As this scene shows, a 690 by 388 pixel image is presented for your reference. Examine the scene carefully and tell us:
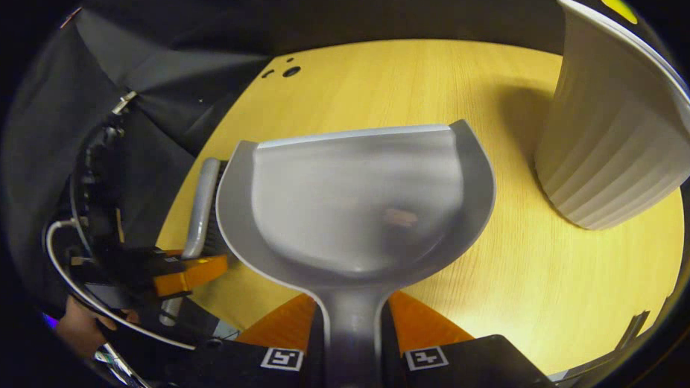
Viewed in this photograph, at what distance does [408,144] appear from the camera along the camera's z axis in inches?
6.80

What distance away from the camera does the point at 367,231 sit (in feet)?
0.53

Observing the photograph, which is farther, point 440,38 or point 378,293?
point 440,38

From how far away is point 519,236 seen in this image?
0.727ft

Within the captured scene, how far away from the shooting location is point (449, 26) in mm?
382

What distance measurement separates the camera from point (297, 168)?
185 millimetres

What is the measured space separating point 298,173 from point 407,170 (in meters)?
0.08

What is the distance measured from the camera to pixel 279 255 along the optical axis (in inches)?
6.12

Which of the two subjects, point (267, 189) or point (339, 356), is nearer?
point (339, 356)

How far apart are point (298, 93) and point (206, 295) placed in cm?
49.6

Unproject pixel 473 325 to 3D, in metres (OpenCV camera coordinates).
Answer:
(0.139, 0.166, 0.196)

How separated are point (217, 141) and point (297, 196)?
1.460 feet

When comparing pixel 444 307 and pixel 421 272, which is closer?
pixel 421 272

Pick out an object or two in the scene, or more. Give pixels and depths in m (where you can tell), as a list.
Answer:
- dustpan (354, 209): 0.169 m
- garbage bin (615, 135)

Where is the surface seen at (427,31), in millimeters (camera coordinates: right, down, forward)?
(199, -443, 423)

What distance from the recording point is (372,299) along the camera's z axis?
10.9cm

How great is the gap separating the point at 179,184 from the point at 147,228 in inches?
7.99

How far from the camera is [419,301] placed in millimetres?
113
